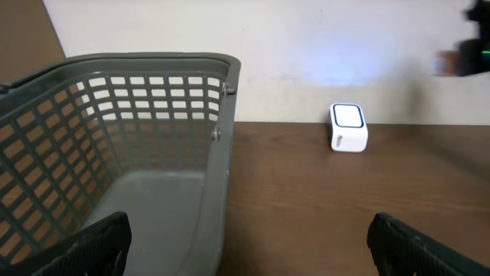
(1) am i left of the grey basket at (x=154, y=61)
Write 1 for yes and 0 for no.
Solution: 0
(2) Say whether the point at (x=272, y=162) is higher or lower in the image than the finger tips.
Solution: higher
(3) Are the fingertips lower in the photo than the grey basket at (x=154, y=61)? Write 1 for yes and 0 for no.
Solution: 1
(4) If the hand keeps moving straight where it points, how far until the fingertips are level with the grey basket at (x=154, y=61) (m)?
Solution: around 0.336 m
